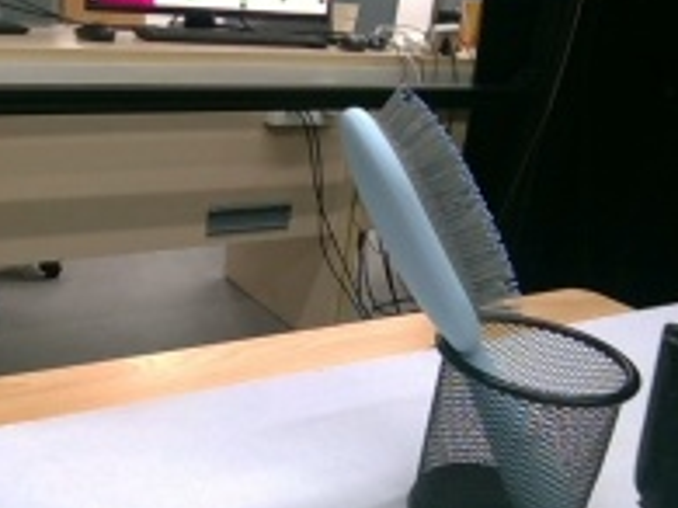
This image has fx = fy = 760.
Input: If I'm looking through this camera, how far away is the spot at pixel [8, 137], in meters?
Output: Approximately 1.327 meters.
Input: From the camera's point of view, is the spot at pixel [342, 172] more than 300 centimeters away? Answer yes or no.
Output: No
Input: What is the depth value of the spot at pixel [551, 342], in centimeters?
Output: The camera is 40.5 centimeters from the spot at pixel [551, 342].
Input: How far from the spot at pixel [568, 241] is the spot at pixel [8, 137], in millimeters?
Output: About 1165 millimeters, straight-line.
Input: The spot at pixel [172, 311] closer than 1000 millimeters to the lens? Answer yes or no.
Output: No
